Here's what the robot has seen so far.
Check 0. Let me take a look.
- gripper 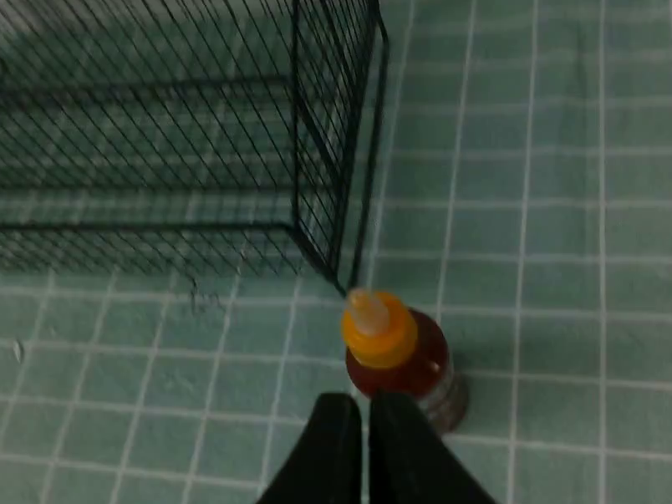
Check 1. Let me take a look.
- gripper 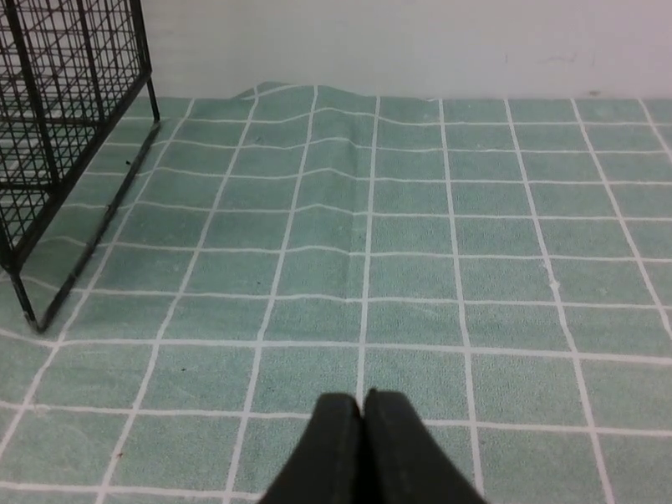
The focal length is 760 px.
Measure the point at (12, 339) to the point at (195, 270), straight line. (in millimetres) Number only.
95
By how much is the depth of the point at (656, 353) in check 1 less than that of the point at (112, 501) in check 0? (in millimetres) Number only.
127
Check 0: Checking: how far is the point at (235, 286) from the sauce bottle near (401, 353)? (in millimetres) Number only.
214
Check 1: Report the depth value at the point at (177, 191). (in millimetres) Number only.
472
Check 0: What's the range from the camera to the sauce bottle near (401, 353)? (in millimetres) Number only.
334
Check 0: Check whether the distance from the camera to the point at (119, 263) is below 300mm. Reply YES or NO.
NO
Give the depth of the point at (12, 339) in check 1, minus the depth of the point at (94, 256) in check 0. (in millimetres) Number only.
-200
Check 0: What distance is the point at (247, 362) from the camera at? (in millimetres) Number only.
495
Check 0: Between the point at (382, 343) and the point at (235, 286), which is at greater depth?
point at (235, 286)
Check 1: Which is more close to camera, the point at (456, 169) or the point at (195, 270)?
point at (195, 270)
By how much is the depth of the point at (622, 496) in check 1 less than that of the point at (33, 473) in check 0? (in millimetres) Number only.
212
